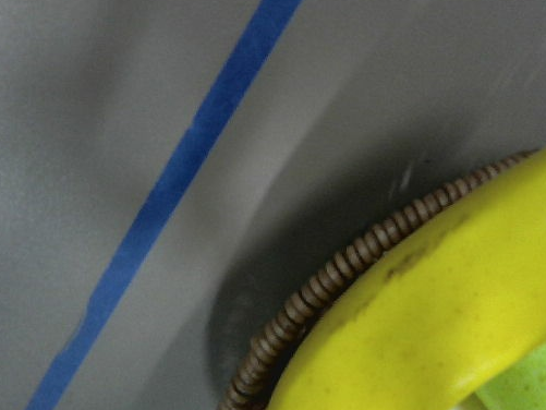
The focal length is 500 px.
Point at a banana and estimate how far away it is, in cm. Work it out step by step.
Position in the image: (519, 260)
Edge pixels: (400, 245), (498, 373)
Size in pixels = sqrt((498 - 400)**2 + (373 - 245)**2) = 161 px
Physical size ~ 3.2 cm
Distance = focal length * physical size / size in pixels = 500 * 3.2 / 161 = 9.9 cm
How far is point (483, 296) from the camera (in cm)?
9.9
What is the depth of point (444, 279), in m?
0.103
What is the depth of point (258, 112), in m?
0.152
